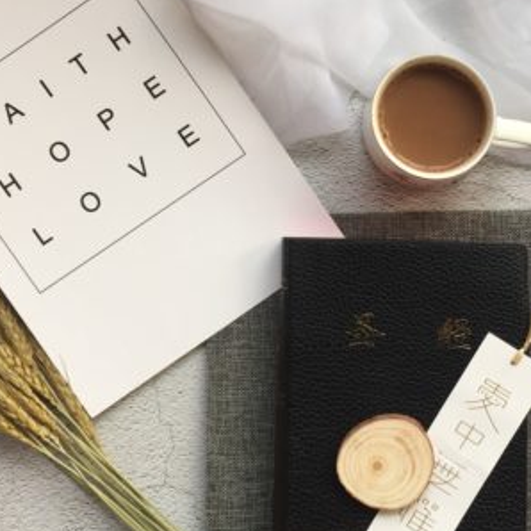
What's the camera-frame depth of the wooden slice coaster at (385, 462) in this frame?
Approximately 0.962 meters.
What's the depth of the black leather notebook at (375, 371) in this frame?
Approximately 0.972 meters.
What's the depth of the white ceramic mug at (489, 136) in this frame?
Approximately 0.957 meters.
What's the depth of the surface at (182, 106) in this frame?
Approximately 1.002 meters.
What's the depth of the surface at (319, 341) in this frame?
Approximately 0.970 meters.
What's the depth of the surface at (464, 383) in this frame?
Approximately 0.975 meters.
